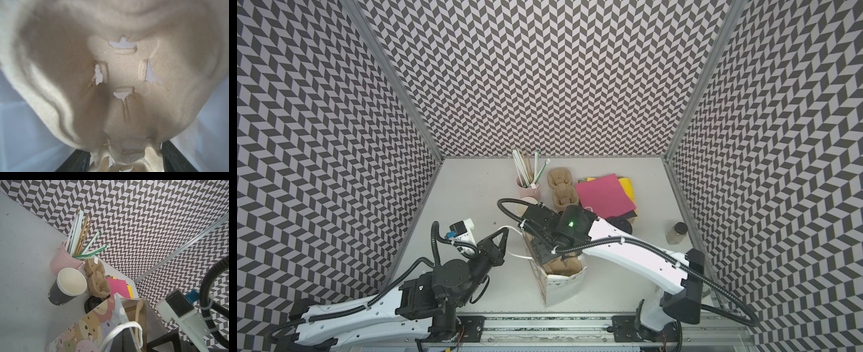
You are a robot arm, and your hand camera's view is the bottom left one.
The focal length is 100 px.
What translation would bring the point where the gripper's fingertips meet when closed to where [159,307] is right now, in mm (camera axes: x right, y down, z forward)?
(67, 5, 56)

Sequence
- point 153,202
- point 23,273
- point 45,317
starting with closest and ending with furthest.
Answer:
point 45,317 < point 23,273 < point 153,202

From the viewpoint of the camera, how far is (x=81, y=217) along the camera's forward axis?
0.372 metres

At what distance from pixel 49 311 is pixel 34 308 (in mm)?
39

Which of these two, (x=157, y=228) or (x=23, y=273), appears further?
(x=157, y=228)

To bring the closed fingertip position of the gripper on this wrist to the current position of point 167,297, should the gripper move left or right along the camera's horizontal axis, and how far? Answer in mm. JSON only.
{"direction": "right", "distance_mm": 81}

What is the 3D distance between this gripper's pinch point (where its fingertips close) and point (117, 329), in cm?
1.4

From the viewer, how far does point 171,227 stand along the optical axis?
2.262 feet

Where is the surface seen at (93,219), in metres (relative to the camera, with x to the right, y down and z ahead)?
(-0.114, -0.245, 0.579)

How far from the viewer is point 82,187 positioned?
0.491 meters

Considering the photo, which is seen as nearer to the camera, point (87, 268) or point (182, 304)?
point (182, 304)

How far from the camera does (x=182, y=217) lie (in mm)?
657

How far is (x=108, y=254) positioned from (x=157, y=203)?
1.412 feet

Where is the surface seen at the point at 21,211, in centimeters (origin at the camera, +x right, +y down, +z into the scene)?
(-40.1, -21.7, 46.6)

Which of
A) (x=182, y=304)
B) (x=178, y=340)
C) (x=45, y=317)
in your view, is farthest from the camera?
(x=45, y=317)

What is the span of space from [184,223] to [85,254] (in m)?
0.730

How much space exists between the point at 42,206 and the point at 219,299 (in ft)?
3.675

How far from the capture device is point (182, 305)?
131mm

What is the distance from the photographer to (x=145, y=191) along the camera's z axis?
0.534 meters

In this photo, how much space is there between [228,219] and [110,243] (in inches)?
34.55

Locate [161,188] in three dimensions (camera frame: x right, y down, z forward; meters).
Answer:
(0.255, -0.391, 0.536)

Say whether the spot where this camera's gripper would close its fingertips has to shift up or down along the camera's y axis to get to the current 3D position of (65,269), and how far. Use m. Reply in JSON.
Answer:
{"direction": "up", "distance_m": 0.045}

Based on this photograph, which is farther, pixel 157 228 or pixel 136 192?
pixel 157 228

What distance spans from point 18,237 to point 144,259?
0.781 meters

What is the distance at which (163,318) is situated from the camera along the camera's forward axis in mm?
140

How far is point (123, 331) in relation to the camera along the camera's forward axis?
7.5 cm

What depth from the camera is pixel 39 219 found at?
52.1 centimetres
